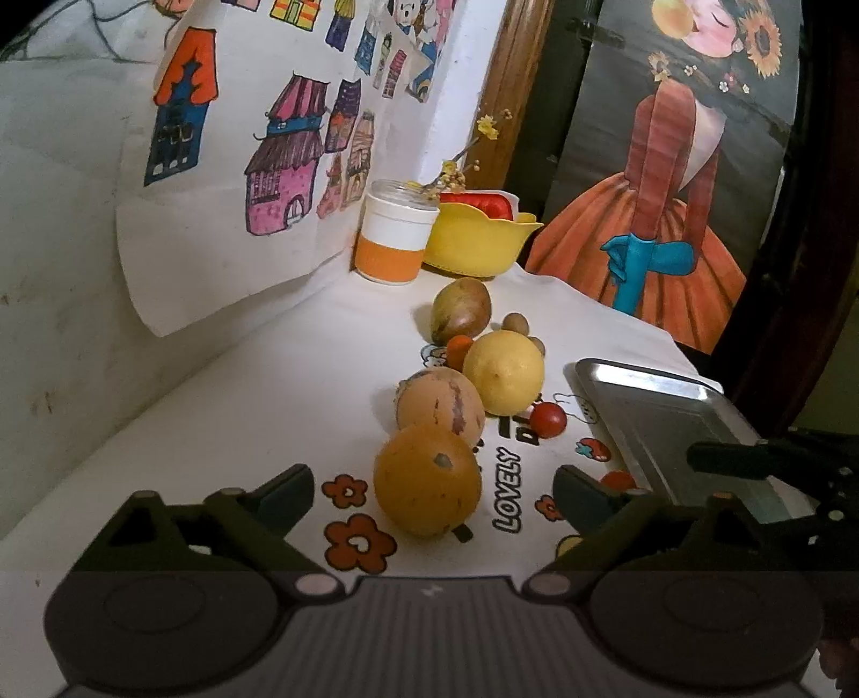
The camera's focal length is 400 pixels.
Moving your eyes upward from the bottom of the picture, which do you hit first: the white-and-orange jar or the orange fruit @ (427, 479)? -> The orange fruit.
To make 'the orange fruit @ (427, 479) is ___ the camera than the white-and-orange jar' false, which would you put in the blank, closer to or farther from? -> Farther from.
